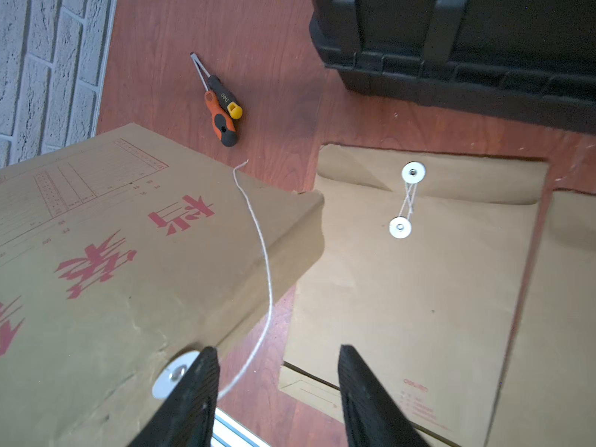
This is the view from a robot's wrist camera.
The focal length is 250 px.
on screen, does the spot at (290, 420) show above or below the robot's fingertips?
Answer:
Below
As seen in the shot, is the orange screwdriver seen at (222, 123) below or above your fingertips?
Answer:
Above
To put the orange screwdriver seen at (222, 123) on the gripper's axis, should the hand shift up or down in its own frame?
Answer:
up
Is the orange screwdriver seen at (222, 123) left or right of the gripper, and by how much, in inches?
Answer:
3.6 left
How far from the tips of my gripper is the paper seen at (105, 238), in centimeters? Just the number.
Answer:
13.0
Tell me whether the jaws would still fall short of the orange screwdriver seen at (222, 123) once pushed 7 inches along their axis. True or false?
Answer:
True
